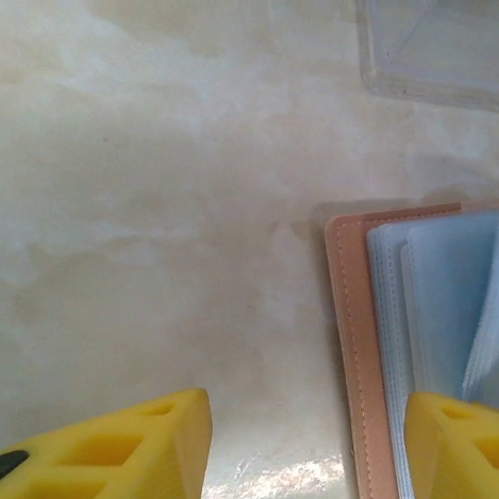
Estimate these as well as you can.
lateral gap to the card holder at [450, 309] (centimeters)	4.6 to the right
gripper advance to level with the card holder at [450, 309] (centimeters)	4.6
